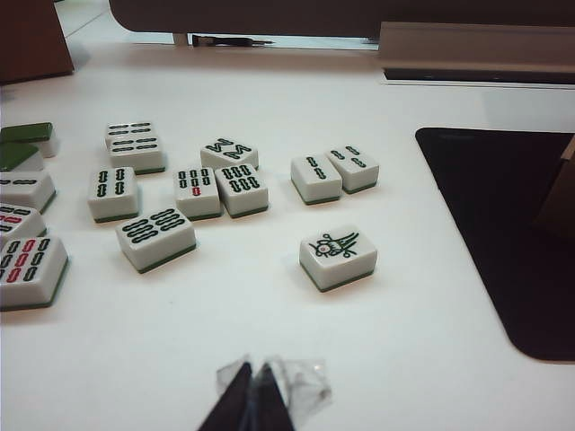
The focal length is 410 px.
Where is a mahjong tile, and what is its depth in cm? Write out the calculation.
Pixel: (338, 256)
Edge pixels: (304, 269), (370, 243)
Span in the image = sqrt((370 - 304)^2 + (269 - 243)^2) = 71 px
Actual span: about 4.7 cm
Distance = focal length * actual span / span in the image = 410 * 4.7 / 71 = 27.1 cm
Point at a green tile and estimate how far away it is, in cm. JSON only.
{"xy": [39, 132], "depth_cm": 38.5}
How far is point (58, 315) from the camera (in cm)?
24.8
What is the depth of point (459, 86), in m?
0.570
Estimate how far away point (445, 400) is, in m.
0.212
